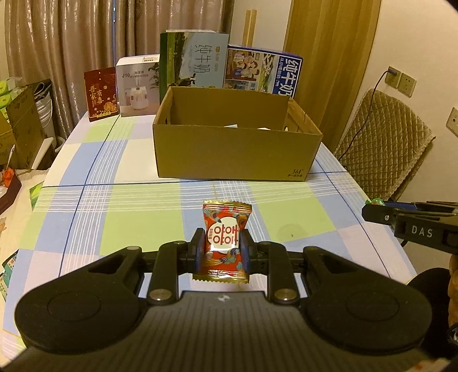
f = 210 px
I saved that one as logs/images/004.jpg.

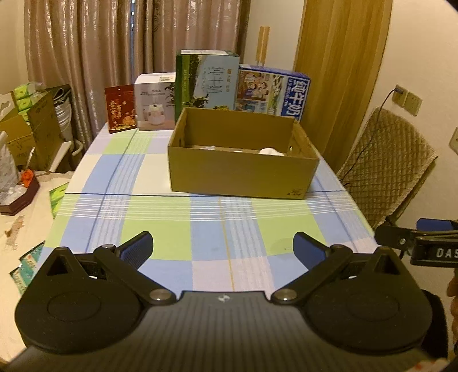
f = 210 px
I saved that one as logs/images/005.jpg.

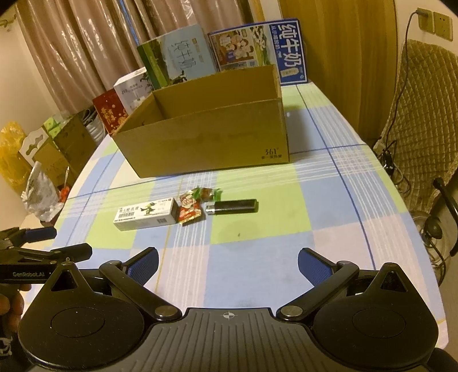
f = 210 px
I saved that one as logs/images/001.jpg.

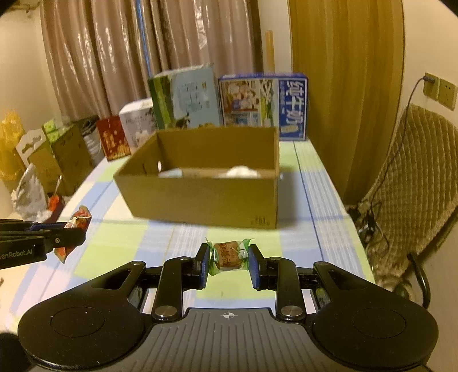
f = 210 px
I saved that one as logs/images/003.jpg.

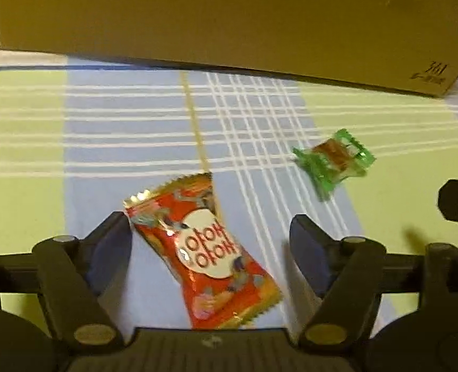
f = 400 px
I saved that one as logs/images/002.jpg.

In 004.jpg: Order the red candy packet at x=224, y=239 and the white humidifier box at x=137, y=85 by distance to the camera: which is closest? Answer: the red candy packet
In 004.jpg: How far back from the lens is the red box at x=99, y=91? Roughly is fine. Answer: 54 centimetres
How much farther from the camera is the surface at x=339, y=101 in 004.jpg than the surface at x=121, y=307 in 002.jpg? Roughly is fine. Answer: 78 centimetres
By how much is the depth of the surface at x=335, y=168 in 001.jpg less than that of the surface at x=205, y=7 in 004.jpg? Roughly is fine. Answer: 78 centimetres
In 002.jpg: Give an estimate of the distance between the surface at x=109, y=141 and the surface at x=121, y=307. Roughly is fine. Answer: 8 centimetres
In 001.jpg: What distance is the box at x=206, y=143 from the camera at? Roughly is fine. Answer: 37 centimetres
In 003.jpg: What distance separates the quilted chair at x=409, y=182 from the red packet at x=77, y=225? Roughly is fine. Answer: 93 centimetres
